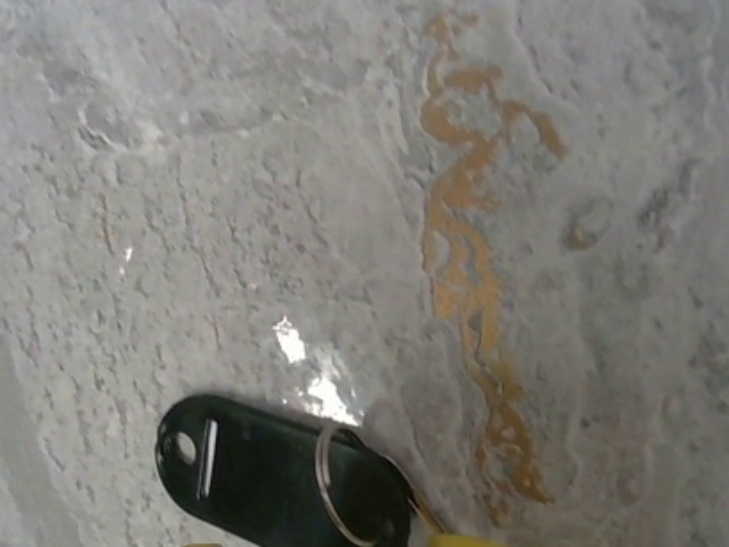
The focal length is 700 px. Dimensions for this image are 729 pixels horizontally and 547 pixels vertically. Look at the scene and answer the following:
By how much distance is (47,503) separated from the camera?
0.136 metres

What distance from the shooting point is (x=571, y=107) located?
9.7 centimetres

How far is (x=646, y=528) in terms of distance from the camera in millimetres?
95

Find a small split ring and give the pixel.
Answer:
(352, 489)

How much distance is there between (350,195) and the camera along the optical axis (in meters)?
0.109

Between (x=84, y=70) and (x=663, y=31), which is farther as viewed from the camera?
(x=84, y=70)

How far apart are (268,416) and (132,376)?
0.100 feet

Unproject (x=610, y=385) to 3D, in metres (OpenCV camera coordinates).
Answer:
(0.033, 0.015, 0.096)

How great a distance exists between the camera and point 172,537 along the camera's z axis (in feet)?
0.408

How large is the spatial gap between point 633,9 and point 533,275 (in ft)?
0.120

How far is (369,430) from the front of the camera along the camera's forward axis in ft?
0.359

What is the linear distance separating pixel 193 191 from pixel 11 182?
0.044m

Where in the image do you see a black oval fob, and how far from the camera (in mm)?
(253, 474), 113 mm

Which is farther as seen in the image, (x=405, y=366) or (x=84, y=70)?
(x=84, y=70)

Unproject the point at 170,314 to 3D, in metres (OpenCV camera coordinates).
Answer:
(-0.035, 0.007, 0.123)

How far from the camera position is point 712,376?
0.092m

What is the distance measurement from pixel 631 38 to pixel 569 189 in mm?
21

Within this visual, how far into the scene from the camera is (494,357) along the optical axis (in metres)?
0.102
